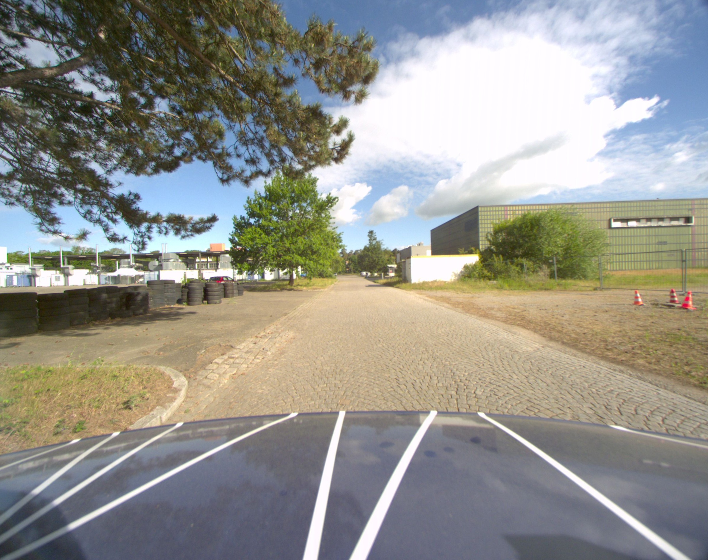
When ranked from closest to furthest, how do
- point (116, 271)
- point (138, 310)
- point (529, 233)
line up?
point (138, 310) → point (529, 233) → point (116, 271)

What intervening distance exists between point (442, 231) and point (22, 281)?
307ft

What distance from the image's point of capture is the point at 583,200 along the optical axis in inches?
1539

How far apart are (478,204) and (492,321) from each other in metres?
36.0

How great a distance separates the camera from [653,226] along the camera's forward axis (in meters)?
39.4

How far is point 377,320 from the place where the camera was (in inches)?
344

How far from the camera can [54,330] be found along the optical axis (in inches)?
299

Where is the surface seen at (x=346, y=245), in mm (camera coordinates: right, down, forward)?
(-773, -3280, 25793)

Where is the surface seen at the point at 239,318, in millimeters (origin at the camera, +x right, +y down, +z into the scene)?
(-4313, 1426, 9958)

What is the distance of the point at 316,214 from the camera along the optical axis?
28317 mm

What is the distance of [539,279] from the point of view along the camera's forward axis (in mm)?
21171

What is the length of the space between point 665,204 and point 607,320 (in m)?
49.4

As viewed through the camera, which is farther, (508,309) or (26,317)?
(508,309)

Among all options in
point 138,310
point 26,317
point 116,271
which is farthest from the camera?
point 116,271

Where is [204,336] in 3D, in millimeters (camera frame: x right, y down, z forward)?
(-4019, 1514, 7115)

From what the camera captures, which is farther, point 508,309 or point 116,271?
point 116,271

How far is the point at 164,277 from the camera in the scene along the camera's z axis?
186ft

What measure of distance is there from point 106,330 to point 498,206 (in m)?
43.3

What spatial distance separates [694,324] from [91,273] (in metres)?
90.4

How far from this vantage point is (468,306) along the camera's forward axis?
37.2 ft

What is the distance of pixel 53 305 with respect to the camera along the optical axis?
759cm

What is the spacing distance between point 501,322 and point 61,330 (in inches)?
514
